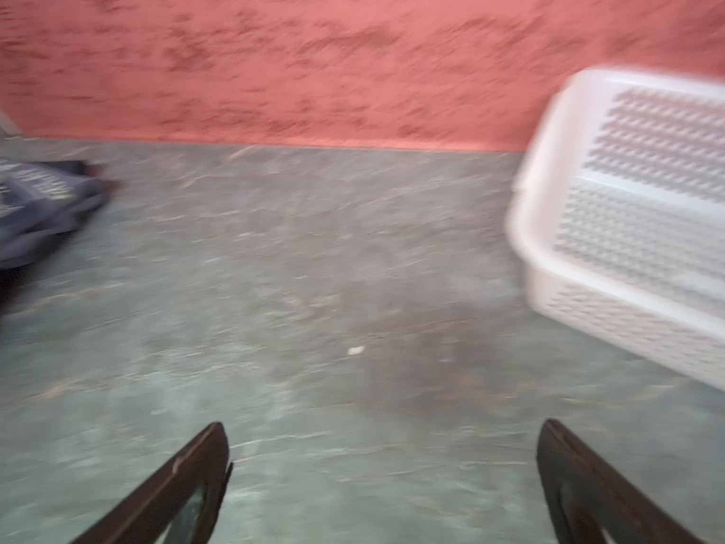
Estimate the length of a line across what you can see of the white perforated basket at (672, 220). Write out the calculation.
True span ≈ 24.4 cm
Edges: (667, 365), (706, 81)
Apparent span = sqrt((706 - 667)^2 + (365 - 81)^2) = 287 px
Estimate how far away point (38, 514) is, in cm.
23.2
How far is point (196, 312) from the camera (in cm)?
32.2
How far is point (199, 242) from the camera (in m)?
0.38
